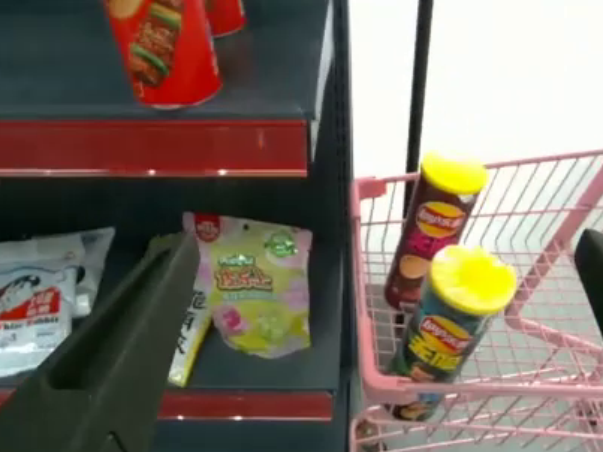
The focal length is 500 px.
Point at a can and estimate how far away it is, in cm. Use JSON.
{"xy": [160, 26], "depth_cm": 31.8}
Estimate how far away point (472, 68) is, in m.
2.507
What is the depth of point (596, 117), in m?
2.242
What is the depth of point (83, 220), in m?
0.848
